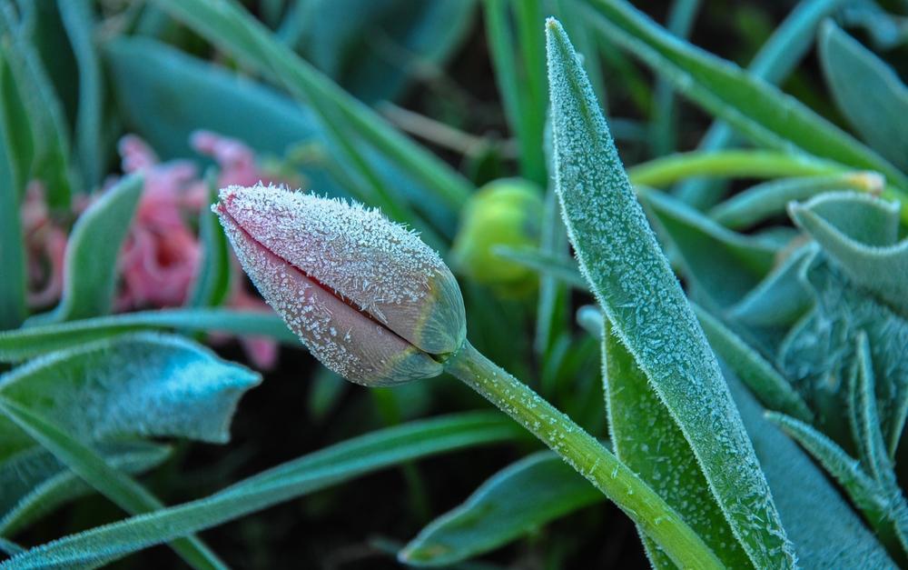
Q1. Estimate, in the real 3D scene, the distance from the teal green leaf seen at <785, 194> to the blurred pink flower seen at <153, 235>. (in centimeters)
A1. I'd say 20.4 centimeters.

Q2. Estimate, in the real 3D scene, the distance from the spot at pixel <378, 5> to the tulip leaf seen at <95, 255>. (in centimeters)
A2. I'd say 21.5 centimeters.

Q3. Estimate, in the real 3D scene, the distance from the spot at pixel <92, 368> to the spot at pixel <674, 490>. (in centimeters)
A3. I'd say 16.4 centimeters.

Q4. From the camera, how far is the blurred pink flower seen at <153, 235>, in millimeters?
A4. It's roughly 491 millimeters from the lens.

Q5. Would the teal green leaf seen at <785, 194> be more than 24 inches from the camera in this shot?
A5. Nope

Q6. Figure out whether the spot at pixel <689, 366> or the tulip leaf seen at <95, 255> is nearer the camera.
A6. The spot at pixel <689, 366> is closest.

